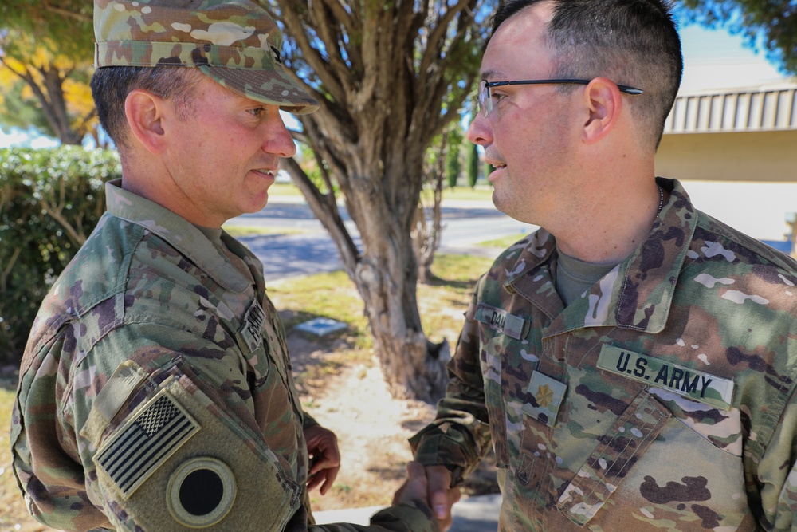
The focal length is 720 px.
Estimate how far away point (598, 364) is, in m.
0.64
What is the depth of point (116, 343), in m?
0.56
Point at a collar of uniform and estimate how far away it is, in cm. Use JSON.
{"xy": [623, 281], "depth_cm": 65.3}
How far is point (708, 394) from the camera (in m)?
0.60
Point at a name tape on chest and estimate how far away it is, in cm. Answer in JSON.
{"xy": [668, 376], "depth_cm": 61.6}
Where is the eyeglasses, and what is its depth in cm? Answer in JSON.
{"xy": [488, 85], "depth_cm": 68.3}
